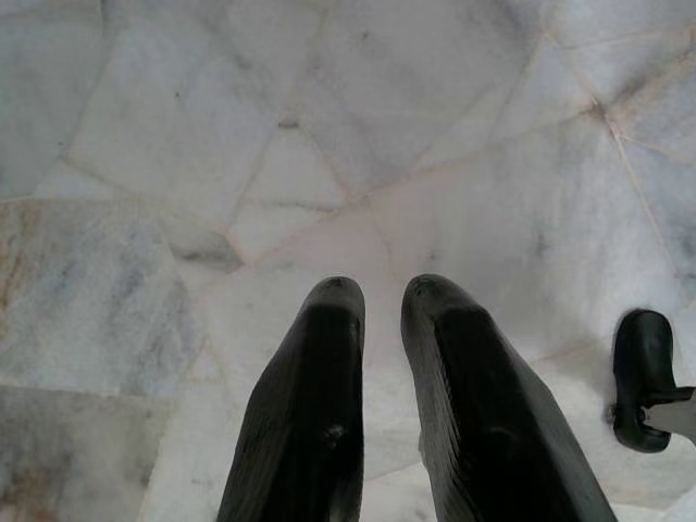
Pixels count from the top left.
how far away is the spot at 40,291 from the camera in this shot Roughly 29.5 in.
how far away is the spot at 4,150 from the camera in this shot Roughly 31.3 in.
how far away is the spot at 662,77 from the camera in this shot Roughly 25.3 in.
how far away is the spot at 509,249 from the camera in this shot Roughly 25.8 in.
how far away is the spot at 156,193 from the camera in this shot Roughly 28.6 in.
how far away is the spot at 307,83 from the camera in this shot Roughly 27.4 in.
